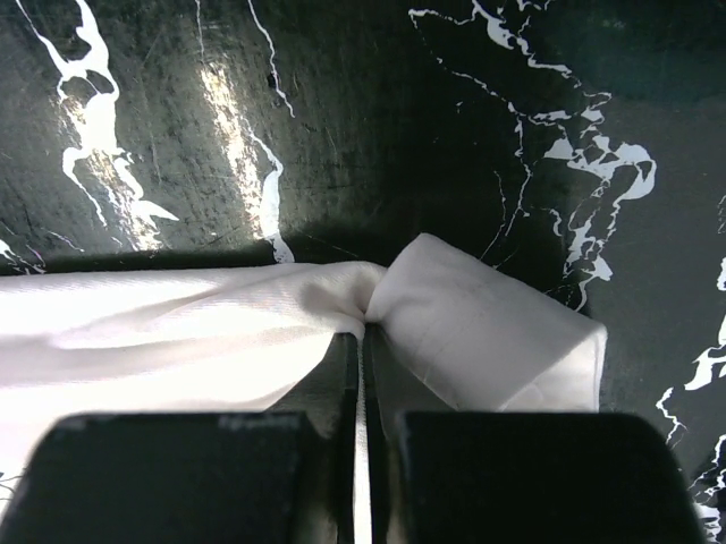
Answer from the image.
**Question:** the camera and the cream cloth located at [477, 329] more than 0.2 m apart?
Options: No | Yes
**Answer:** No

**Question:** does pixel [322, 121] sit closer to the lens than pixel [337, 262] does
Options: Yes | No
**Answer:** Yes

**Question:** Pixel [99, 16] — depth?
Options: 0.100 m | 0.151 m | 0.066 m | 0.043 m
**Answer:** 0.100 m

